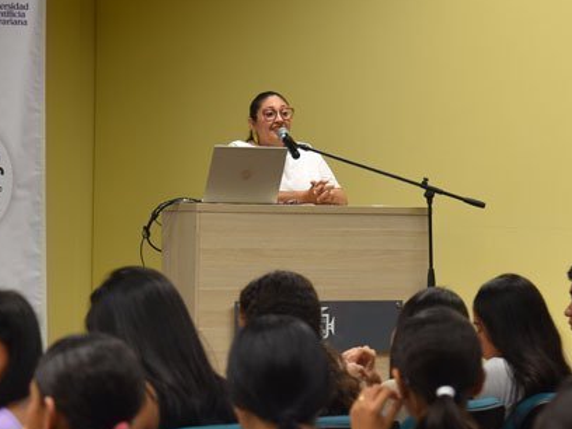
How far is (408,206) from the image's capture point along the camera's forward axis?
272 inches

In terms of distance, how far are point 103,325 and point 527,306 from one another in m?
1.24

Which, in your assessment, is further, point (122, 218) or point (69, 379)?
point (122, 218)

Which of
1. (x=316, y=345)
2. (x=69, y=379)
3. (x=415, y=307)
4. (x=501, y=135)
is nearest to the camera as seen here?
(x=69, y=379)

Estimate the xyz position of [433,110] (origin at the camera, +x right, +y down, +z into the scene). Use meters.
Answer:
(0.72, -0.51, 7.67)

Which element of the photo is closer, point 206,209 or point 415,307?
point 415,307

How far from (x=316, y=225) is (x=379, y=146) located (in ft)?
5.92

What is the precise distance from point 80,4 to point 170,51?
1.89ft

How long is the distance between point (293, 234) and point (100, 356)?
360cm

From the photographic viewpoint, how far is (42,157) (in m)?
6.75

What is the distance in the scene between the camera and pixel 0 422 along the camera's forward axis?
3240 millimetres

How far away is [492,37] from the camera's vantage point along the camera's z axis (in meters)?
7.52

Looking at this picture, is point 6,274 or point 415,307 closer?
point 415,307

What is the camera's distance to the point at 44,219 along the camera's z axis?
22.3 feet

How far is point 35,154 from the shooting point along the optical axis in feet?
22.4

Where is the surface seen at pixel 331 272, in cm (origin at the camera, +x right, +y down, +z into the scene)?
(18, 23, 611)

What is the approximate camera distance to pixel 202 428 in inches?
124

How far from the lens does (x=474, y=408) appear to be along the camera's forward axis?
142 inches

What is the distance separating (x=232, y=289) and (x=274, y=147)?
1.95 ft

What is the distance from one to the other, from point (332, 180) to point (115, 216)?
1970mm

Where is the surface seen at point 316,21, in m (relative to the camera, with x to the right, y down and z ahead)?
(0.15, -0.99, 7.96)

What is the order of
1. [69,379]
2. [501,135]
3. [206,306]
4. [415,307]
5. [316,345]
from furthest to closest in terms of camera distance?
[501,135]
[206,306]
[415,307]
[316,345]
[69,379]

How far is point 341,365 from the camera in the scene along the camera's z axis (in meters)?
3.88
